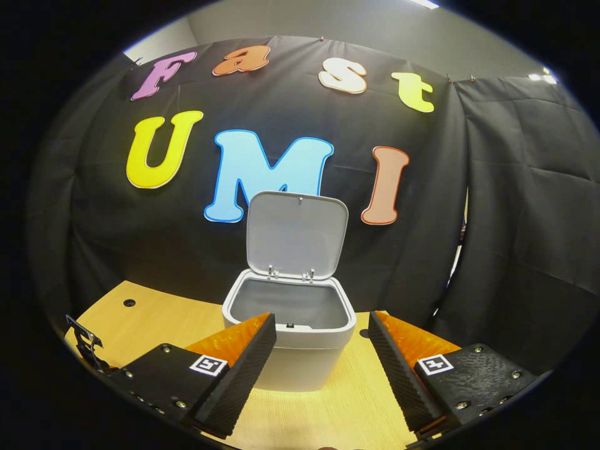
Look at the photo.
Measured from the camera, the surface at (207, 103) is 47 cm away.
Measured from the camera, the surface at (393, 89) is 53 cm away.
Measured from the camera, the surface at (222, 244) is 56 cm away.
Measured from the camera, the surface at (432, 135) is 56 cm away.
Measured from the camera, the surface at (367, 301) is 69 cm away.
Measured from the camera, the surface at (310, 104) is 52 cm away.
